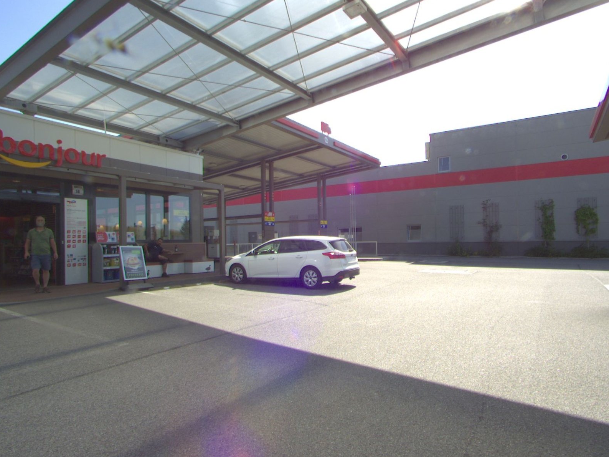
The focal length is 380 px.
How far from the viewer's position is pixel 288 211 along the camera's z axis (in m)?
36.5

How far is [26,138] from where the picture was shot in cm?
1022

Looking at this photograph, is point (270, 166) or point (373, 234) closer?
point (270, 166)

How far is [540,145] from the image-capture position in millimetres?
24820

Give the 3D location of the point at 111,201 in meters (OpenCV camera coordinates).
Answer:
(-8.95, -1.21, 17.92)

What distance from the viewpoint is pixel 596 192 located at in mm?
23009

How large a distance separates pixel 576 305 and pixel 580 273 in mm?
8810

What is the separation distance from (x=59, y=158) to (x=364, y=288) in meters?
8.46

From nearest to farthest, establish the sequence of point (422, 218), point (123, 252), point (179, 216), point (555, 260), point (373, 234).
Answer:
point (123, 252)
point (179, 216)
point (555, 260)
point (422, 218)
point (373, 234)

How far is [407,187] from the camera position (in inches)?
1178

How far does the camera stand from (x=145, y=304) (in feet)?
26.9

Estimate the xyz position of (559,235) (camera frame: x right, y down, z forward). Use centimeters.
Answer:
(1679, 46, 2408)

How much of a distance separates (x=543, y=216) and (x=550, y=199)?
1.13 metres

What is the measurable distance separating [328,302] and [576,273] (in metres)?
12.6

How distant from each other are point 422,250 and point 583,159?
1188 cm

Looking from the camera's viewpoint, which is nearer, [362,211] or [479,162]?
[479,162]

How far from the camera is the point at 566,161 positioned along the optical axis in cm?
2399

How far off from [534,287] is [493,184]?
55.9 ft

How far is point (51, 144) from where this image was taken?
35.1 ft

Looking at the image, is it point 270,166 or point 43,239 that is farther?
point 270,166

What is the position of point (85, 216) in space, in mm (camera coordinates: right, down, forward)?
(-6385, -330, 11315)

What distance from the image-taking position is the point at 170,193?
13752 millimetres

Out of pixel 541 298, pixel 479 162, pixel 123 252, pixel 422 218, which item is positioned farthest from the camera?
pixel 422 218
